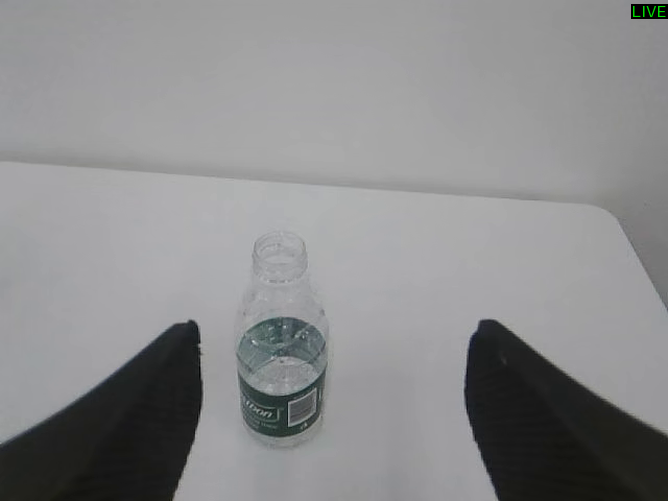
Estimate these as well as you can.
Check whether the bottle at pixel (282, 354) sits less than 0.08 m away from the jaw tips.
No.
